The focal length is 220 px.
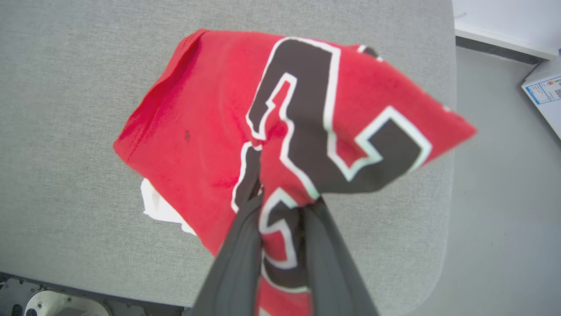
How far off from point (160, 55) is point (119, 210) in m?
0.165

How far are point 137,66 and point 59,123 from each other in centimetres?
9.8

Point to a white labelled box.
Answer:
(543, 91)

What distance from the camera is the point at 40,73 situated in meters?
0.211

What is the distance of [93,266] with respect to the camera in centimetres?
21.6

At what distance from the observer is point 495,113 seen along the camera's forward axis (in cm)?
69.2

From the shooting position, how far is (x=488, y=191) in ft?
2.185

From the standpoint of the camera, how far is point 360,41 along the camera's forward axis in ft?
0.811

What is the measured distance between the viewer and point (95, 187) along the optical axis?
212mm

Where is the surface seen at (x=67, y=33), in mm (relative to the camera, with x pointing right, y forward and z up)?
(-227, 217, 131)

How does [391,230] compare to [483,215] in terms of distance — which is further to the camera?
[483,215]

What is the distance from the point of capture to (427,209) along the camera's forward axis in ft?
0.807

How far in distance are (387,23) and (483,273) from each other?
2.729ft

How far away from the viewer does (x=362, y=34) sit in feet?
0.815

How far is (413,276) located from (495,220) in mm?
685

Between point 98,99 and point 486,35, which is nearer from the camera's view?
point 98,99

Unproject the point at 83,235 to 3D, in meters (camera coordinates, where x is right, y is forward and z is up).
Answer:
(-0.202, 0.214, -0.082)
